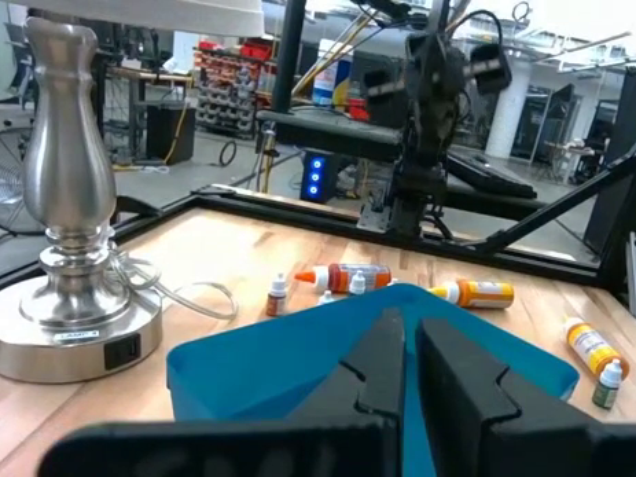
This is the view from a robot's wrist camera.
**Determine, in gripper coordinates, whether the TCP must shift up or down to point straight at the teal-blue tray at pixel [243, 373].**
down

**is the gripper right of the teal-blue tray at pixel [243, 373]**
yes

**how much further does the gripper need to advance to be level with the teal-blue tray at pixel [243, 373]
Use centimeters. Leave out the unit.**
18.6

